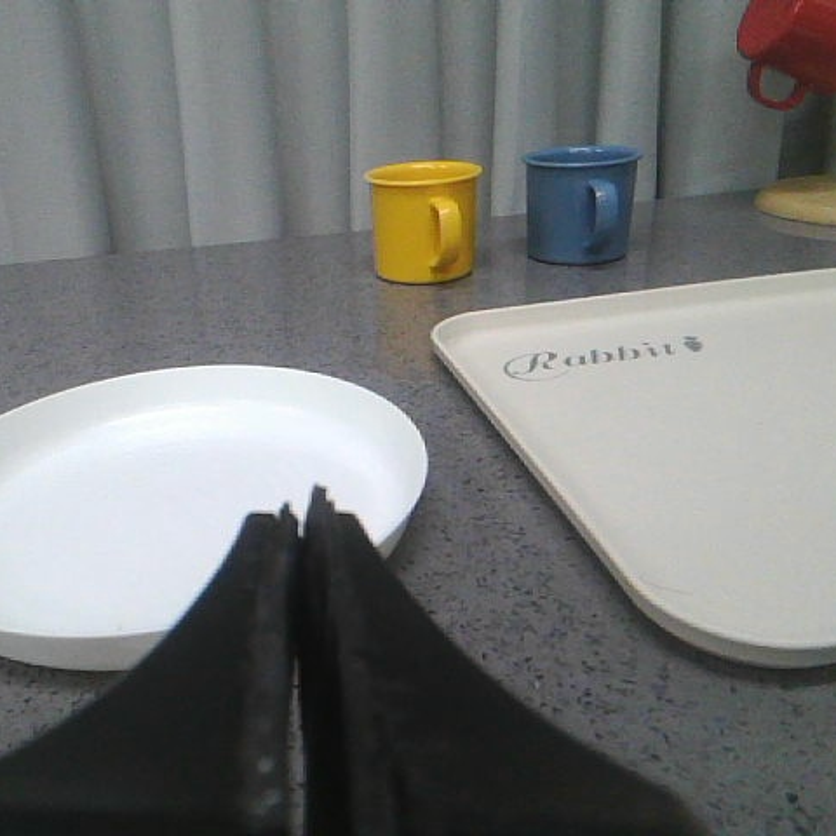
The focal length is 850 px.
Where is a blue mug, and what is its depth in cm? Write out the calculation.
Location: (582, 204)
Edge pixels: (526, 205), (631, 205)
Apparent size = 631 − 526 = 105 px
Actual size ≈ 6.7 cm
Distance from the camera = focal length × actual size / apparent size = 850 × 6.7 / 105 = 54.2 cm
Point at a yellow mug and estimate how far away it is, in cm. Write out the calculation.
Location: (425, 220)
Edge pixels: (373, 222), (476, 222)
Apparent size = 476 − 373 = 103 px
Actual size ≈ 6.7 cm
Distance from the camera = focal length × actual size / apparent size = 850 × 6.7 / 103 = 55.3 cm
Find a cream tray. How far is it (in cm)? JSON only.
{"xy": [721, 472], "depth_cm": 30.6}
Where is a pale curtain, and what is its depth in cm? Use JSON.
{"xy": [131, 122], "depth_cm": 69.3}
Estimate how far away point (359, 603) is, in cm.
9.2
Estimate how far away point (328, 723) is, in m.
0.087
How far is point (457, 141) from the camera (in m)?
0.728
